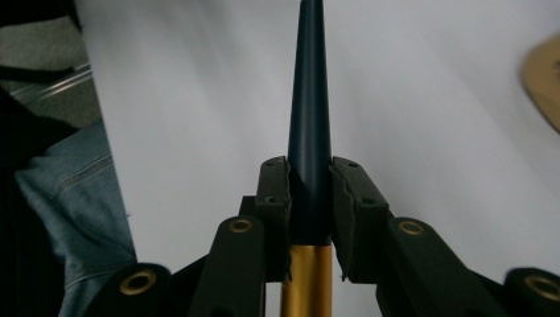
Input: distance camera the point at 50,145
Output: 35.7 cm
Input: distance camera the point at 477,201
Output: 17.4 cm
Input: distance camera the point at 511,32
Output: 20.7 cm
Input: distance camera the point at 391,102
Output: 20.4 cm
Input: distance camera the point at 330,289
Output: 8.2 cm
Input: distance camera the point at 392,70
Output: 21.1 cm
